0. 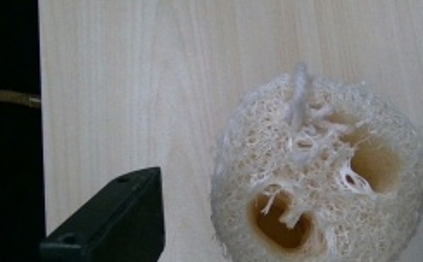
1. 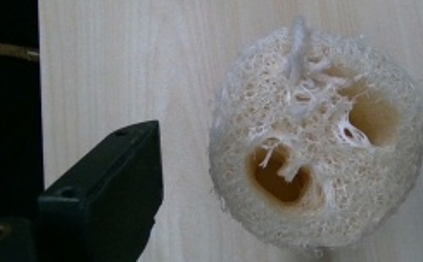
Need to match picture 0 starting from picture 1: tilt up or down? Up.
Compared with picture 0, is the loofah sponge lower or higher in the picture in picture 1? Higher.
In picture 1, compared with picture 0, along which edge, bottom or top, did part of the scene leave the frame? Top.
